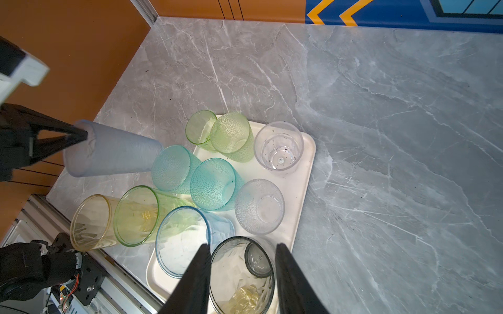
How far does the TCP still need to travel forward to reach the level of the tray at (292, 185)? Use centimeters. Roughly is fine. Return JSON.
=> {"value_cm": 23}
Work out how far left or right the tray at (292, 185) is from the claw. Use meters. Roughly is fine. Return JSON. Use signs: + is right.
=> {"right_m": 0.10}
